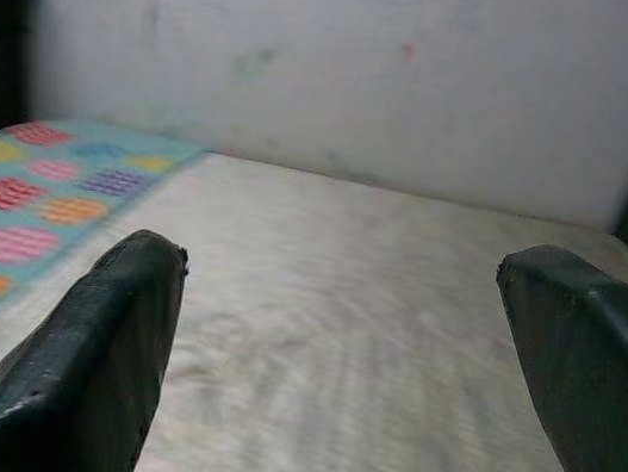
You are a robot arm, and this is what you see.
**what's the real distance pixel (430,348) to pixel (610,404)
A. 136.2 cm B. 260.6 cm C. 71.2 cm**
C

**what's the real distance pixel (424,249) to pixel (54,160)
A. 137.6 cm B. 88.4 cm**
B

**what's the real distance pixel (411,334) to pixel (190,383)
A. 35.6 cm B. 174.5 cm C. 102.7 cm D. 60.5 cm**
A

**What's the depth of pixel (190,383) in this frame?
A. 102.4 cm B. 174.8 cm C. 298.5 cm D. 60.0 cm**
D

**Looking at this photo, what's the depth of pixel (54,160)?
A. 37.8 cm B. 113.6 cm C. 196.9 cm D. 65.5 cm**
B

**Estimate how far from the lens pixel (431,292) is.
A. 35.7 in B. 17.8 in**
A

